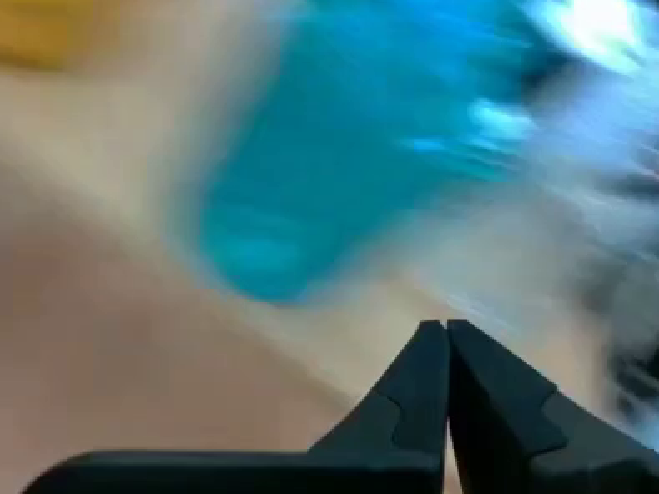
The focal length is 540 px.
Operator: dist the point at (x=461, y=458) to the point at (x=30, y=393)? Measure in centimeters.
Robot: roughly 22.1cm
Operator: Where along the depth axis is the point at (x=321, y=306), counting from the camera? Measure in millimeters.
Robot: roughly 169mm
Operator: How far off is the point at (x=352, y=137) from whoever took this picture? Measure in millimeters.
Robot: roughly 131mm
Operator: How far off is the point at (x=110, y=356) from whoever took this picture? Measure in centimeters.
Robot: roughly 27.6cm
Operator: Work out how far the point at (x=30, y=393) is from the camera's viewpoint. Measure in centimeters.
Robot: roughly 24.7cm
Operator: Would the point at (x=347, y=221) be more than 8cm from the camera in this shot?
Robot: yes
